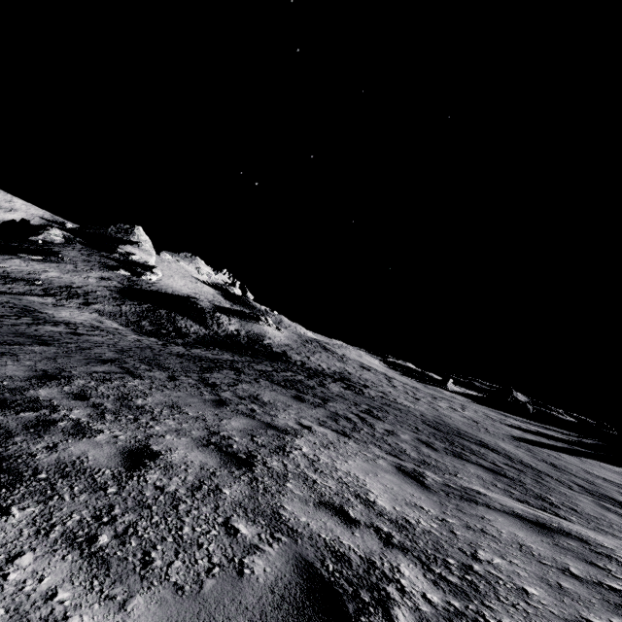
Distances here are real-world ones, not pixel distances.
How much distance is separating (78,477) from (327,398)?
1029 cm

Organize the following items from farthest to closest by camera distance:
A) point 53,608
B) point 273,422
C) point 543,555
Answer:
point 273,422 → point 543,555 → point 53,608

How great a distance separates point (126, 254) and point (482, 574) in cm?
7488

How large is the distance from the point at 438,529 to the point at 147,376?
720cm

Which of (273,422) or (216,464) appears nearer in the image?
(216,464)

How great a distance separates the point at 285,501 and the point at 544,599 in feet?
6.75

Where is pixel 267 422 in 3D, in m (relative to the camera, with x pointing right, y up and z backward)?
(-0.86, -2.21, -6.18)

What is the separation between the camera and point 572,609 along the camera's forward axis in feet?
7.22

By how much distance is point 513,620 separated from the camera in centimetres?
195

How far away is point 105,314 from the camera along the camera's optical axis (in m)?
28.5

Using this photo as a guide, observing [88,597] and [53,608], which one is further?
[88,597]

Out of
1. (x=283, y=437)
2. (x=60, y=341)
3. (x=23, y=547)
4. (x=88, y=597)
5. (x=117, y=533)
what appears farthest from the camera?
(x=60, y=341)

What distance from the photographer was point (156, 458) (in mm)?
3148

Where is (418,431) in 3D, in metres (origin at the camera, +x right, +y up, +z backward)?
(3.62, -4.08, -10.49)

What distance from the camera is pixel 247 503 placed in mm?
2619

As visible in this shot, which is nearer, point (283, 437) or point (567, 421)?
point (283, 437)

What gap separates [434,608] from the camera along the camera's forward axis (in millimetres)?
1913

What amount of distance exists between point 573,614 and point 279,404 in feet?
23.4

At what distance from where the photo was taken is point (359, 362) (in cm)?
4544

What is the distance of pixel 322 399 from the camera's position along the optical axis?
459 inches

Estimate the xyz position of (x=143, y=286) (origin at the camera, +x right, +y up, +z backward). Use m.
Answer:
(-26.95, 3.98, -50.00)

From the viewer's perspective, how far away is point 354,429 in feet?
26.8

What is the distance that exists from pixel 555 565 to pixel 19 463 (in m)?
4.74
